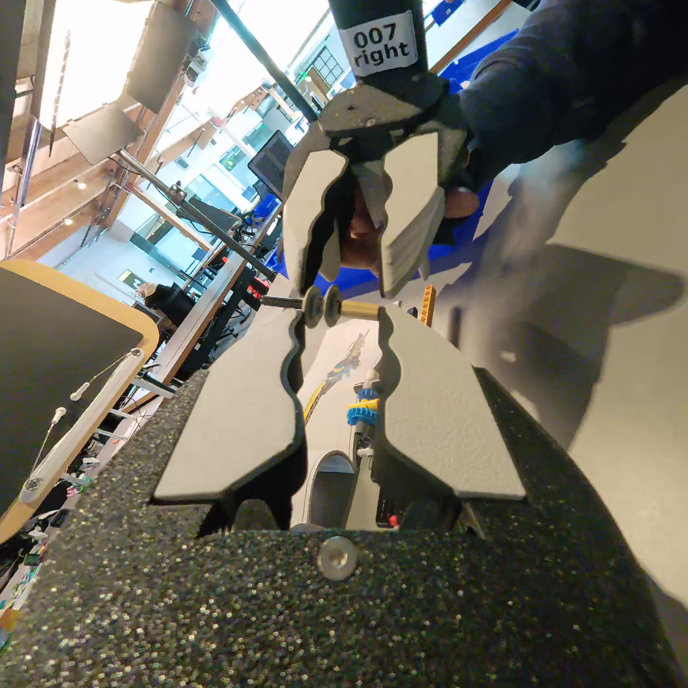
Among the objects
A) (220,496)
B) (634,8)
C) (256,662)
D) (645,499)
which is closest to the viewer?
(256,662)

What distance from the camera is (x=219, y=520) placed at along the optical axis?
0.064 meters

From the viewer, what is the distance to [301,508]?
0.770ft

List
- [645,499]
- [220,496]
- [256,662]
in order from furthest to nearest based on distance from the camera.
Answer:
1. [645,499]
2. [220,496]
3. [256,662]

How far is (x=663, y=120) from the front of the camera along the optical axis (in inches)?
10.13

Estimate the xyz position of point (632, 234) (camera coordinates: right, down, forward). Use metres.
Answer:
(0.192, -0.073, 0.219)

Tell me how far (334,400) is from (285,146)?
182.9 centimetres

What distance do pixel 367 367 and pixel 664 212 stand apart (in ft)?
0.788

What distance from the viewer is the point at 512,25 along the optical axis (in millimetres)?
1014

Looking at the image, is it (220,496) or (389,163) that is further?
(389,163)

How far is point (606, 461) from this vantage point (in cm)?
16.0

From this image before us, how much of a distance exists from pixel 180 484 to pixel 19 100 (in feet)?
18.111

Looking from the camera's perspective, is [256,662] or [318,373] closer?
[256,662]

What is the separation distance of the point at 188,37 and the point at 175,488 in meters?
0.890

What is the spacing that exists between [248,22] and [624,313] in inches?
246.82

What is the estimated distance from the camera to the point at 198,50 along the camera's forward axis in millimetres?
4542

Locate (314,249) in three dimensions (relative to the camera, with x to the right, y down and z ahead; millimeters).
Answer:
(-15, -46, 157)

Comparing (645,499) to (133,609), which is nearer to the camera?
(133,609)

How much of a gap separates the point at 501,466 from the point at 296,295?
0.636 metres

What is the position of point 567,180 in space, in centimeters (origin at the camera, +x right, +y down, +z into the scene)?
(20.1, -14.8, 29.4)

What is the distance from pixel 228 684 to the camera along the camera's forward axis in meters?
0.040

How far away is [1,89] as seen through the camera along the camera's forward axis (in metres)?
2.081

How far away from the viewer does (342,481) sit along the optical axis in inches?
10.63
